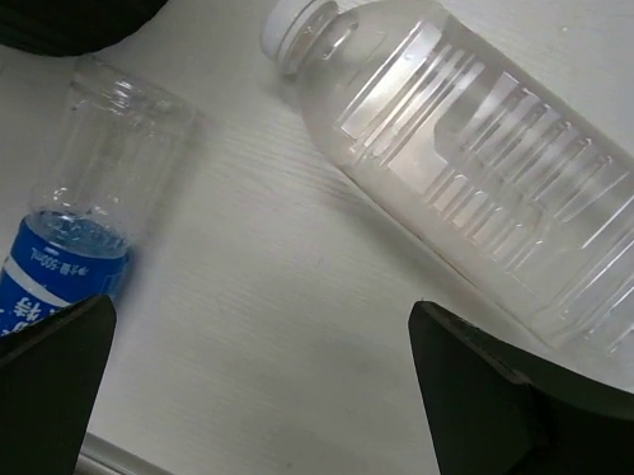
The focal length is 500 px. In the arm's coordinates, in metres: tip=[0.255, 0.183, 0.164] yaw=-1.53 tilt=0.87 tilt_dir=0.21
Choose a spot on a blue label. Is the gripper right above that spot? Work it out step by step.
Blue label: pixel (45, 277)
Spot straight below the gripper: (320, 278)
Error right in the image ≈ -0.140 m
Error up in the image ≈ 0.002 m
Image right, in the arm's axes = (cos(yaw), sin(yaw)) = (cos(-1.53), sin(-1.53)) = (0.041, -0.999)
Image up, in the arm's axes = (-sin(yaw), cos(yaw)) = (0.999, 0.041)
Move = error right × image right + error up × image up = -0.140 × (0.041, -0.999) + 0.002 × (0.999, 0.041) = (-0.004, 0.140) m
Goal = tip + move = (0.255, 0.183) + (-0.004, 0.140) = (0.251, 0.323) m
Distance to move = √((-0.004)² + 0.140²) = 0.140 m
Lined up (within 0.02 m)? 0.140 ≥ 0.02, so no
